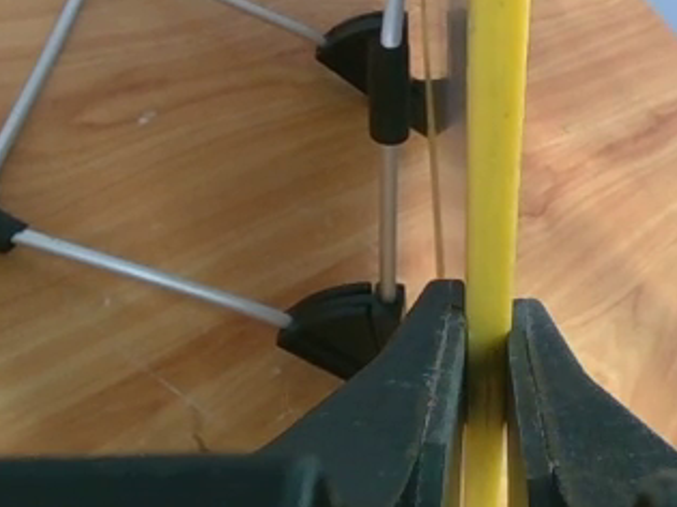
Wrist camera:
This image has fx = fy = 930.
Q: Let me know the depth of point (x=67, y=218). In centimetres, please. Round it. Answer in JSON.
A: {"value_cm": 30}
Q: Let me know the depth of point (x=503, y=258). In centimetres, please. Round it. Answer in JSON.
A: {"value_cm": 11}
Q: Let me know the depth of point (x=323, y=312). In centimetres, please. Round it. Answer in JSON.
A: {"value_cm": 31}
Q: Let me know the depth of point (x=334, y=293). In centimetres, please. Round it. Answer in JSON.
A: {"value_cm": 32}
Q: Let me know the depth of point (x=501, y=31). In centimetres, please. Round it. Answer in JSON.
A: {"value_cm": 9}
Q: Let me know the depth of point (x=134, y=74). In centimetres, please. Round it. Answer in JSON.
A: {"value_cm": 35}
